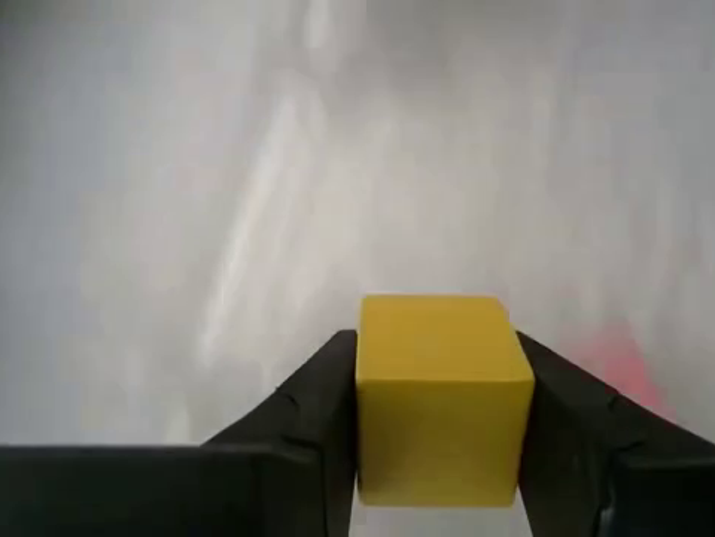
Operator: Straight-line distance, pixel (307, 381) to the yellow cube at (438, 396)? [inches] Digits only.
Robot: 0.9
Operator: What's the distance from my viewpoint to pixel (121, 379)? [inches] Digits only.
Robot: 6.0
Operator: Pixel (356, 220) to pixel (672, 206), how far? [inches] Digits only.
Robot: 4.4
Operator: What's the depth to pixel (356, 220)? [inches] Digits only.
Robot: 6.3
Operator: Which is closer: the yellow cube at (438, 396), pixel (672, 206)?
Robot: yellow cube at (438, 396)
